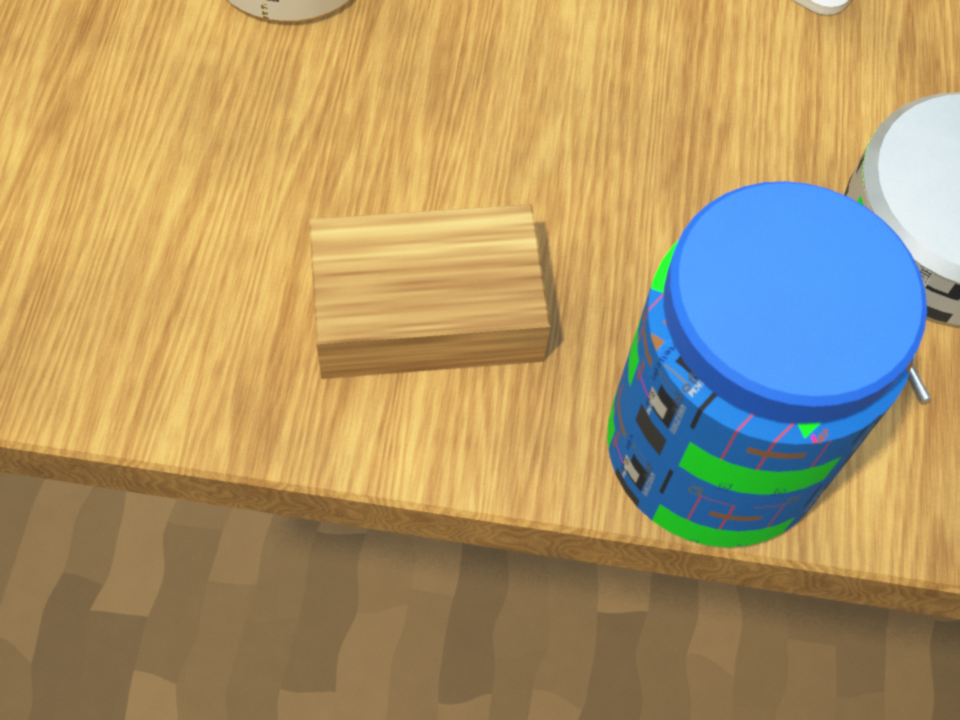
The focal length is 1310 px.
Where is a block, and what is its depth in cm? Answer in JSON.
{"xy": [427, 291], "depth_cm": 44.5}
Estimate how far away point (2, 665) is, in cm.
131.7
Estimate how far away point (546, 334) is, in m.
0.446
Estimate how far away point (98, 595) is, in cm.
135.3
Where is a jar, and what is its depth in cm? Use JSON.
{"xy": [763, 361], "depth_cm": 34.2}
